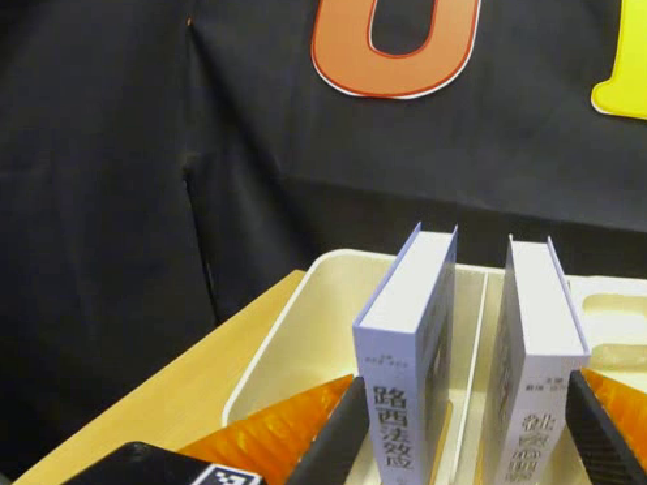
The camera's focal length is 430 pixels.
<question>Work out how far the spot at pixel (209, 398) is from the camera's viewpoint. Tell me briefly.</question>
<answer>It's about 42.8 centimeters away.</answer>
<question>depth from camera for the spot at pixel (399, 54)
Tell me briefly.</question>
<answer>Depth: 53.9 centimeters.</answer>
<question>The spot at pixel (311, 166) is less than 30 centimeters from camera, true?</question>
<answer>no</answer>
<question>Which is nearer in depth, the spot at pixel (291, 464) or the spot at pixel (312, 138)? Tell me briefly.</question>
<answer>The spot at pixel (291, 464), it seems.</answer>
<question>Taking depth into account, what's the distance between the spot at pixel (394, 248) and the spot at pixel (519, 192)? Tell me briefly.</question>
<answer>That's roughly 21.5 centimeters.</answer>
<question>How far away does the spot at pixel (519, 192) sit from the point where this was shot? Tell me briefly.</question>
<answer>Roughly 50.0 centimeters from the viewpoint.</answer>
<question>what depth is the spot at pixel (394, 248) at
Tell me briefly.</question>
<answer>I'd estimate 62.7 centimeters.</answer>
